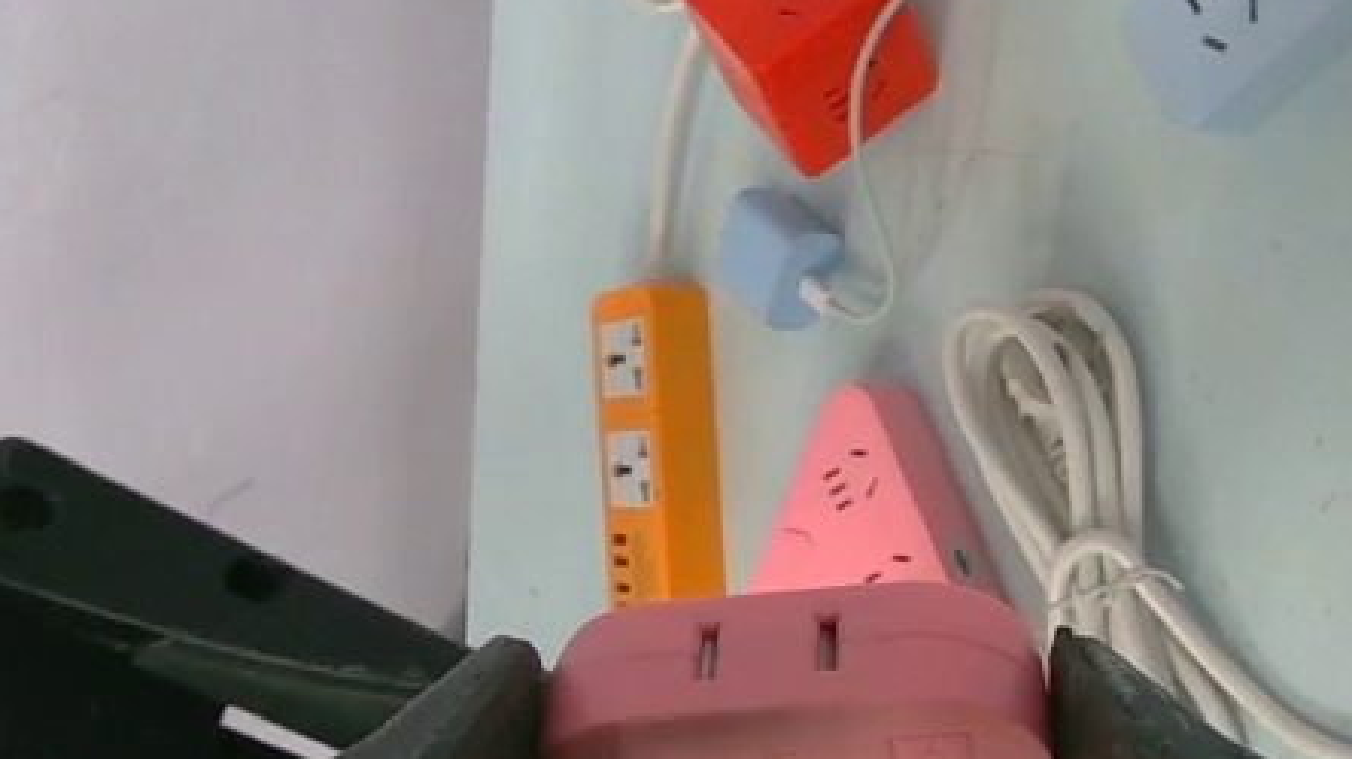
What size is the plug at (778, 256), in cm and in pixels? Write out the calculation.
Actual span ≈ 4.4 cm
Edge pixels: (744, 302), (811, 213)
Span in pixels = √((811 - 744)² + (302 - 213)²) = 111 px
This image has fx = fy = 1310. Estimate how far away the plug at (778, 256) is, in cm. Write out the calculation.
Depth = focal length × actual span / span in pixels = 1310 × 4.4 / 111 = 51.9 cm
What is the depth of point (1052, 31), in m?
0.431
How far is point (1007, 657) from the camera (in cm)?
13.6
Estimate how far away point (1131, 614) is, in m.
0.398
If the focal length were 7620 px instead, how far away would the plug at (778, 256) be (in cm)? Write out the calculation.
Depth = focal length × actual span / span in pixels = 7620 × 4.4 / 111 = 302.1 cm
